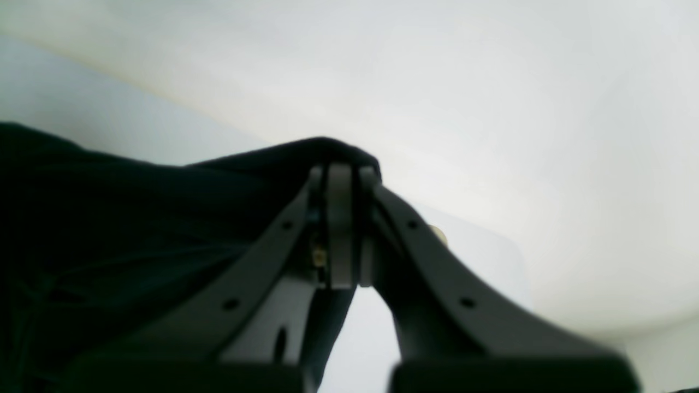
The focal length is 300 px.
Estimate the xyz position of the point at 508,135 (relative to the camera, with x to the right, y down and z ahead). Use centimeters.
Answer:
(27.3, -10.5, 51.2)

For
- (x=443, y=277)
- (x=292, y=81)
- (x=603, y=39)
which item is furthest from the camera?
(x=292, y=81)

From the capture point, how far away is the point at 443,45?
0.432m

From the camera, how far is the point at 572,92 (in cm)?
43.8

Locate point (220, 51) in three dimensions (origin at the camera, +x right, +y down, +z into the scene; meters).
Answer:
(-0.224, -0.253, 0.520)

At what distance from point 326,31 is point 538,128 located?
1.228ft

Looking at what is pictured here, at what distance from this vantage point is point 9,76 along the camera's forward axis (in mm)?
453

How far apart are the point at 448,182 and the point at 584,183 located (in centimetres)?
23.4

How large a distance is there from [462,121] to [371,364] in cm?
41.3

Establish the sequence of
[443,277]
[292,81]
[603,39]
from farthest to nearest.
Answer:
[292,81], [603,39], [443,277]

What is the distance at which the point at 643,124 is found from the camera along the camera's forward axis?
1.451 ft

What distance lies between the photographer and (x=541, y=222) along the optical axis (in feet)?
2.066

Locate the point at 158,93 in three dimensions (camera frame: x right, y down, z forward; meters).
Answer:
(-0.345, -0.187, 0.539)

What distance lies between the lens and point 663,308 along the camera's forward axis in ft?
2.351

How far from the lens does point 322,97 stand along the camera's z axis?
0.552 metres

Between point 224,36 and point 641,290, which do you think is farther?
point 641,290

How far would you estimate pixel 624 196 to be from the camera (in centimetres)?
53.4

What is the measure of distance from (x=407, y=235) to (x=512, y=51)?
0.455m

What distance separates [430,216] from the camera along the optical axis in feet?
1.968

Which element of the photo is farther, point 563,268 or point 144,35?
point 563,268

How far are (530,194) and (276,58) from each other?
1.769 feet

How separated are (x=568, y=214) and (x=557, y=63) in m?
0.321

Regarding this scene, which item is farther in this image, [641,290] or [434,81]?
[641,290]
